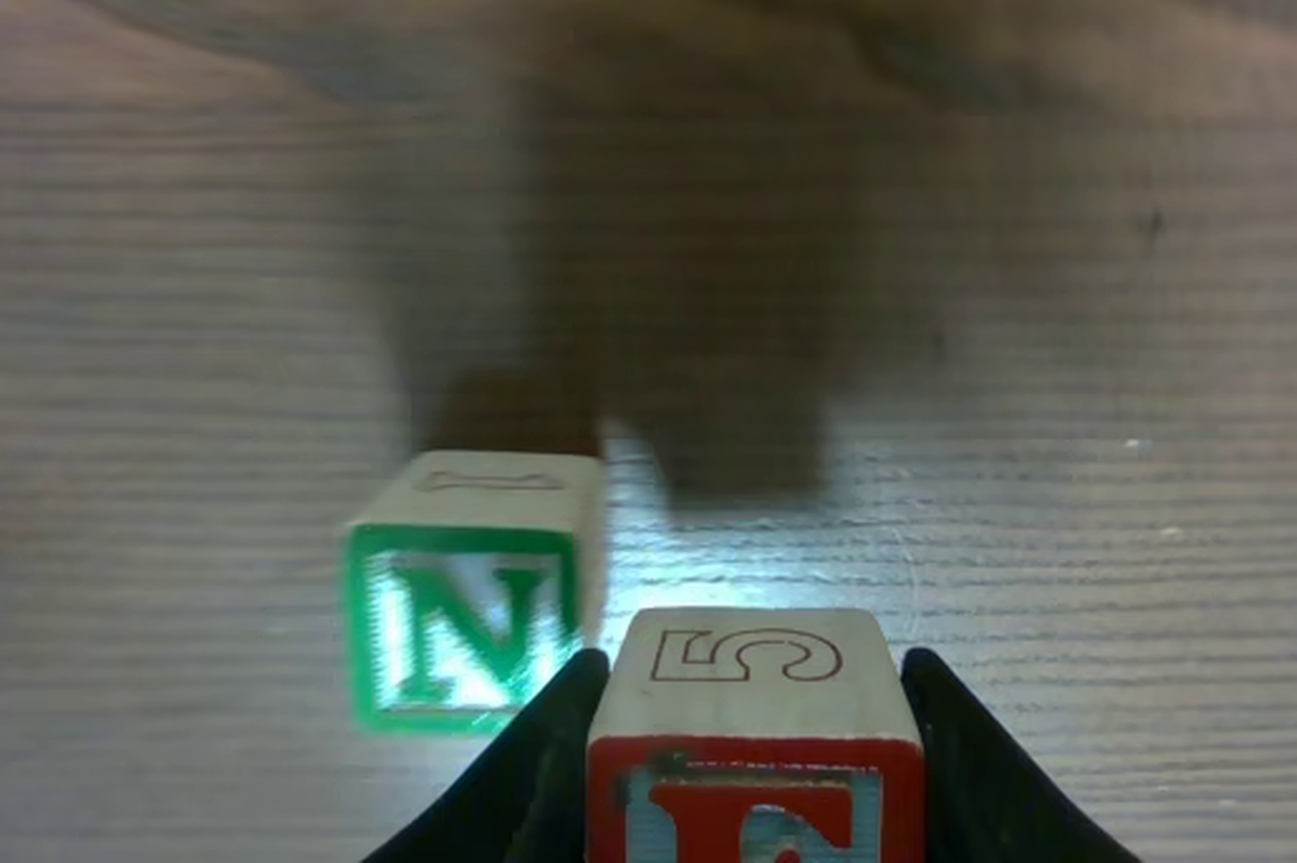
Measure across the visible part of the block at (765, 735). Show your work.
Actual size ~ 2.9 cm
Opposite edges: (589, 735), (917, 735)
Apparent size = 917 - 589 = 328 px
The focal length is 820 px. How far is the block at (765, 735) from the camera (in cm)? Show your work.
Distance from the camera = focal length * actual size / apparent size = 820 * 2.9 / 328 = 7.2 cm
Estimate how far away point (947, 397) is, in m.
0.13
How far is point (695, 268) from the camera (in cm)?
12.4
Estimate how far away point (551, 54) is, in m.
0.12
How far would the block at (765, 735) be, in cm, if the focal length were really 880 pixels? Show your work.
Distance from the camera = focal length * actual size / apparent size = 880 * 2.9 / 328 = 7.8 cm
